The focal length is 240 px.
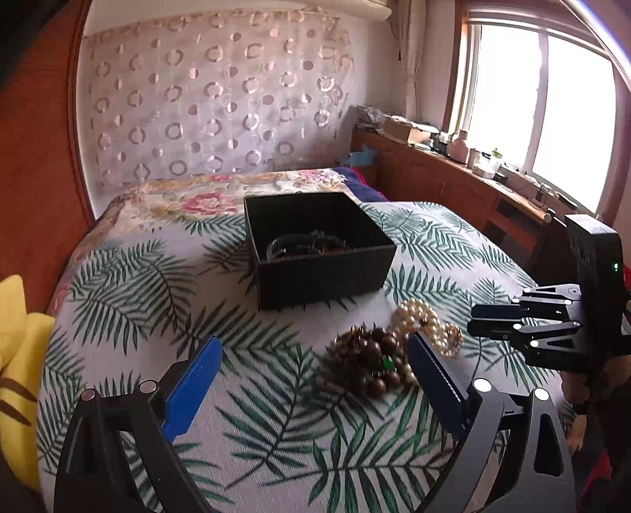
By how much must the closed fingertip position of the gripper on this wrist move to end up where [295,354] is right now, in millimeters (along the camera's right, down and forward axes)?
(-15, 33, 51)

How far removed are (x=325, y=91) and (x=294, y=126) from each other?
421 millimetres

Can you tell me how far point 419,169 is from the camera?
1471 mm

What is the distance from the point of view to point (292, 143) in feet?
6.253

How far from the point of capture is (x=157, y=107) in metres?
1.250

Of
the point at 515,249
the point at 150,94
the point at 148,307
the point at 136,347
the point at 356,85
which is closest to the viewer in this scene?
the point at 136,347

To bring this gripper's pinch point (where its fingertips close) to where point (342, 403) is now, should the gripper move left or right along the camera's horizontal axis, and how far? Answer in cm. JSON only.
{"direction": "right", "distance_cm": 2.0}

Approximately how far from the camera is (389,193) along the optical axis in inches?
70.54

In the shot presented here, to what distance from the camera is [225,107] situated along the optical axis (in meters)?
1.505

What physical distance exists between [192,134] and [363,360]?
6.694 feet

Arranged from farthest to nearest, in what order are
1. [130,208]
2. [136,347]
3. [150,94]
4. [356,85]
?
[356,85], [150,94], [130,208], [136,347]

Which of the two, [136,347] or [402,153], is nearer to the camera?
[136,347]

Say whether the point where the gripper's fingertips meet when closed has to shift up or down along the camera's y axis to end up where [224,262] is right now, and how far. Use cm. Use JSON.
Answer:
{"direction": "up", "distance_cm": 4.2}

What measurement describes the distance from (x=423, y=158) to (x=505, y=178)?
1.958ft

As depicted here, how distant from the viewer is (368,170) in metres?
1.822

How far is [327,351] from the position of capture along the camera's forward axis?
18.7cm

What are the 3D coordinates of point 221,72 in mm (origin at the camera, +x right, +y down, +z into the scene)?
(-714, -1505, 1296)

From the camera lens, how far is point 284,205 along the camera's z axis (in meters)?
0.282

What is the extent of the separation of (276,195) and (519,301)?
293mm

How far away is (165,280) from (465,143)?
1.791 metres

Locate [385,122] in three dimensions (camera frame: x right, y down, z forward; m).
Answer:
(0.571, -1.188, 1.663)

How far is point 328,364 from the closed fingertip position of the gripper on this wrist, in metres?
0.062

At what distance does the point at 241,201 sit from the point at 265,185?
0.733ft

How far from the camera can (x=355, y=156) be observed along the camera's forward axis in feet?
5.716

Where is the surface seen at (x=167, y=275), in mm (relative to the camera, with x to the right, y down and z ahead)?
(-163, 7, 233)

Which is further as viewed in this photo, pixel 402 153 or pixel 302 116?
pixel 302 116

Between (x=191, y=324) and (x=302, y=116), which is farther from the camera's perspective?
(x=302, y=116)
